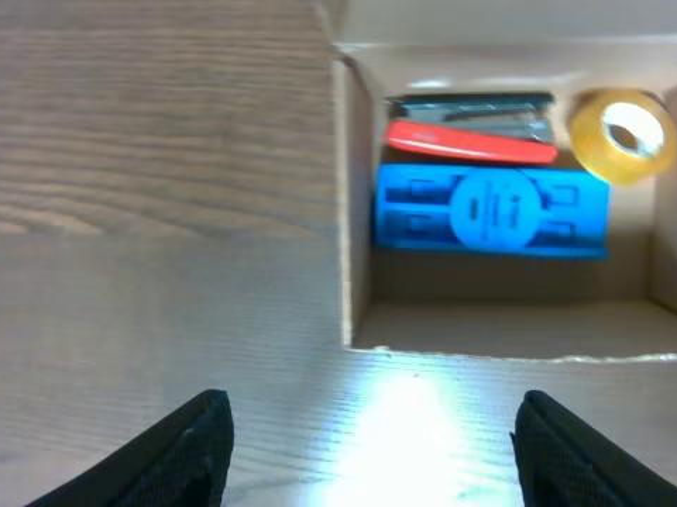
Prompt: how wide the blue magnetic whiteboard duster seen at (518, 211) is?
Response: Approx. 5.0 cm

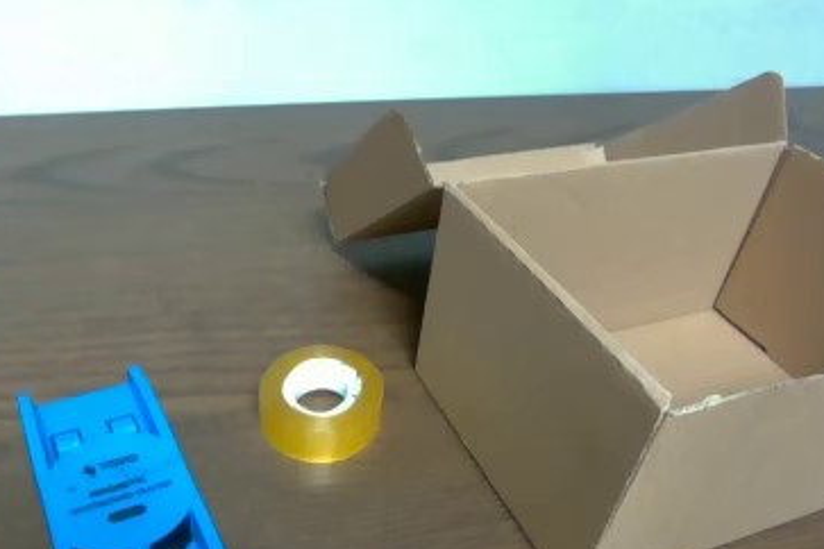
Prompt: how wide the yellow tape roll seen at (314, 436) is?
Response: Approx. 5.3 cm

